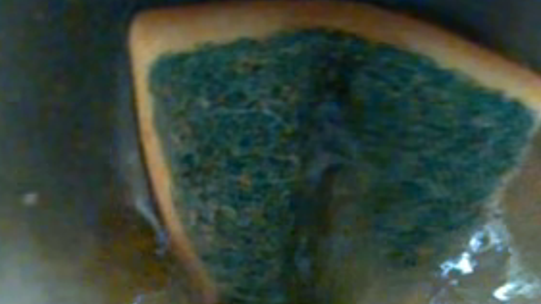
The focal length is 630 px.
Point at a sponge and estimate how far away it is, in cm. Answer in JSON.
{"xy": [339, 126], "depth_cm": 8.1}
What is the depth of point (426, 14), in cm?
9.6
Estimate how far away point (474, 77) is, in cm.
8.4
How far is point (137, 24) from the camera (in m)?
0.093
